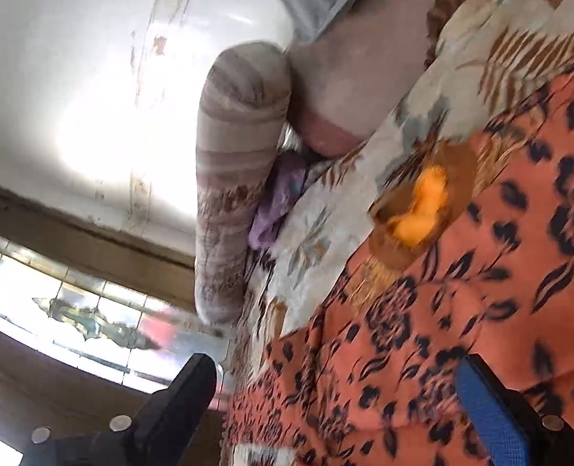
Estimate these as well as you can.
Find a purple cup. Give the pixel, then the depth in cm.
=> no purple cup in this image
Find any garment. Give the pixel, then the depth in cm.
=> column 562, row 314, 12 cm
